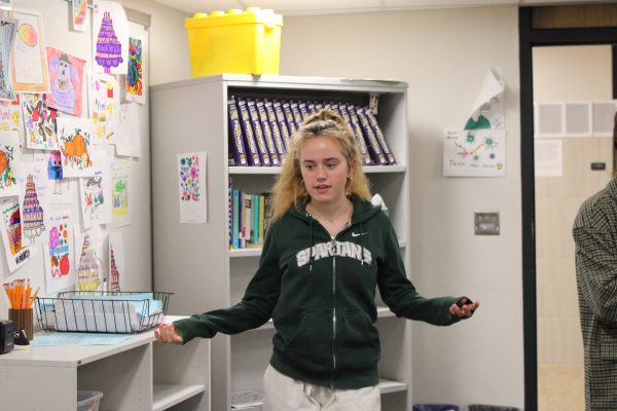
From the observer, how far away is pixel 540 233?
6.33 meters

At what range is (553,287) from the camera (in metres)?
6.29

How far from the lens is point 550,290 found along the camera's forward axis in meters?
6.28

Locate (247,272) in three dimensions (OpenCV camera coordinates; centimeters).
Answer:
(-27, 30, 375)

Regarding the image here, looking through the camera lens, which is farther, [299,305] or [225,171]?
[225,171]

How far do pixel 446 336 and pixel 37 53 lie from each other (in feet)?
7.92

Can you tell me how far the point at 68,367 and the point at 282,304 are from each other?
0.61 m

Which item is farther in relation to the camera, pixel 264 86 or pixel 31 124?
pixel 264 86

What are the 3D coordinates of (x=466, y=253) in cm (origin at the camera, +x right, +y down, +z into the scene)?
(78, 24, 421)

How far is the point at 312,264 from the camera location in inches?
87.0

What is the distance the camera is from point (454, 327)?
421 cm

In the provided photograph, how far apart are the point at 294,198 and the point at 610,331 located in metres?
0.94

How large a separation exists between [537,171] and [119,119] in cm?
373

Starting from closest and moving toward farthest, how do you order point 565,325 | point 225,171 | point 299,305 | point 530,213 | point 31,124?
point 299,305
point 31,124
point 225,171
point 530,213
point 565,325

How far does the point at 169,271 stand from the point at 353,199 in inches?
62.5

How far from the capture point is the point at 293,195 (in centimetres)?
235

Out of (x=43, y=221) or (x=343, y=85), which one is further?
(x=343, y=85)

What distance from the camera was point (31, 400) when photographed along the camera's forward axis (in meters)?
2.35

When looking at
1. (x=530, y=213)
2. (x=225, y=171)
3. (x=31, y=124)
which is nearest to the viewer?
(x=31, y=124)

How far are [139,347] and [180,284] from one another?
3.13ft

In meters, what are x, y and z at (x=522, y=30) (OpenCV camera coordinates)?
(1.05, -0.85, 4.17)

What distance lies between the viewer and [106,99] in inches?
133

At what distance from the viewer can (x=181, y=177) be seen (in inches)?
144
